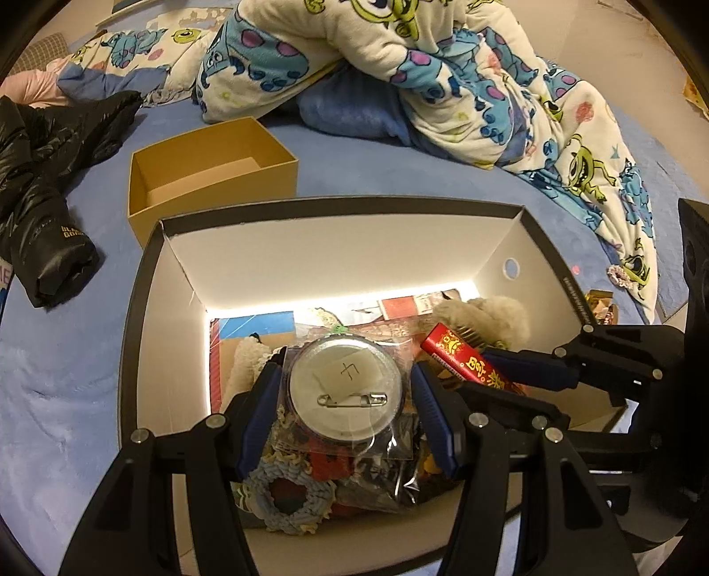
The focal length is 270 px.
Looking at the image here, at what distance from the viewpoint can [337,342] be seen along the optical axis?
0.124 metres

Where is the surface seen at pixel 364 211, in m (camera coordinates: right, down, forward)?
(0.012, -0.059, 0.184)

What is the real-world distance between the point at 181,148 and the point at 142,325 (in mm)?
326

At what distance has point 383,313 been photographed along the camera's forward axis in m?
0.259

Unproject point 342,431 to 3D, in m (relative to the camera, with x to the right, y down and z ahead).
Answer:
(-0.002, 0.055, 0.101)

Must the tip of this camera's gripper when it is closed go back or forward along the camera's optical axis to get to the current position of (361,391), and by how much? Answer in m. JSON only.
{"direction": "back", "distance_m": 0.019}

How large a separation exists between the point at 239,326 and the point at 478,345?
20.6cm

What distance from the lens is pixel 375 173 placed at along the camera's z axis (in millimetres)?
404

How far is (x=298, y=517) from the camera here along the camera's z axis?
12.6 cm

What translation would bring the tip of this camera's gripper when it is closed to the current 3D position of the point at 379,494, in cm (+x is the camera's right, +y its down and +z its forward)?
(2.0, 8.8, 0.5)

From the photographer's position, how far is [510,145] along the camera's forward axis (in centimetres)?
45.8

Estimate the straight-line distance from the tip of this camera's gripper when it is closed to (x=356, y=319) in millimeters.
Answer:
122

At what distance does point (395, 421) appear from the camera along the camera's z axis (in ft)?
0.353

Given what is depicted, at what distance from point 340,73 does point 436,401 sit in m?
0.522

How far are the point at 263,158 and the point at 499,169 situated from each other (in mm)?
503

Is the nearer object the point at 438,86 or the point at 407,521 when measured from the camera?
the point at 407,521

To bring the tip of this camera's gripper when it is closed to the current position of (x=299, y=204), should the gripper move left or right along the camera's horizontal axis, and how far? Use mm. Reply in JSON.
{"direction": "left", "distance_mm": 31}

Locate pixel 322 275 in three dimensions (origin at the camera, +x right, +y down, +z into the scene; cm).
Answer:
(-2.1, -1.8, 22.9)

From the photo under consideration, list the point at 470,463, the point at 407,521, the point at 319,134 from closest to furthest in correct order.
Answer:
the point at 470,463 < the point at 407,521 < the point at 319,134

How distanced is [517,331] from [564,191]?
1.921 feet

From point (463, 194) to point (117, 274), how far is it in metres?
0.522

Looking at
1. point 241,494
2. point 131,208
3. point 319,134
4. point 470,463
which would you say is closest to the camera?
point 470,463

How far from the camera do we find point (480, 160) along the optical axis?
1.527ft

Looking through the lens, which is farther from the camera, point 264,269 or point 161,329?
point 264,269

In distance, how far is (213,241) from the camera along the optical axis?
172mm

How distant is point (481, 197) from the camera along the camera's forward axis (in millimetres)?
417

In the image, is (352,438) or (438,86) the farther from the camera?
(438,86)
